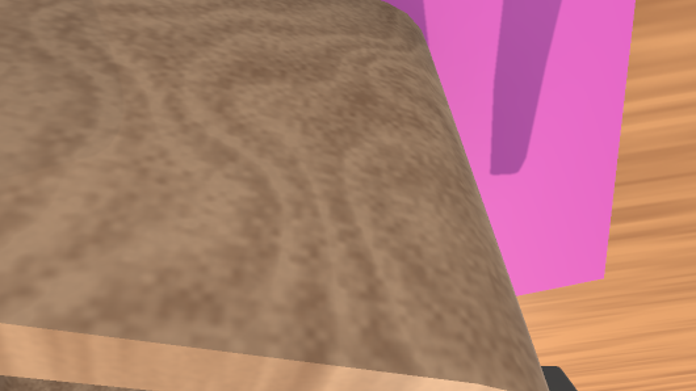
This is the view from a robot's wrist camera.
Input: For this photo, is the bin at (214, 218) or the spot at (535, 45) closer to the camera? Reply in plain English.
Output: Of the spot at (535, 45) and the bin at (214, 218), the one nearer the lens is the bin at (214, 218).
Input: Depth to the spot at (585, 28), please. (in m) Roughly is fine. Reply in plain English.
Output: The estimated depth of the spot at (585, 28) from the camera is 0.10m.
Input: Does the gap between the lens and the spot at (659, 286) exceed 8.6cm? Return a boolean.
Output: true
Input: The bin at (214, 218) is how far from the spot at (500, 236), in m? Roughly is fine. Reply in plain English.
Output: The distance of the spot at (500, 236) from the bin at (214, 218) is about 0.12m.
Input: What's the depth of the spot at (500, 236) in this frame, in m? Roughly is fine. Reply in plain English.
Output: The spot at (500, 236) sits 0.14m from the camera.
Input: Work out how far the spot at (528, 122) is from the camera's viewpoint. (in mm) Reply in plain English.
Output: The distance between the lens and the spot at (528, 122) is 116mm.
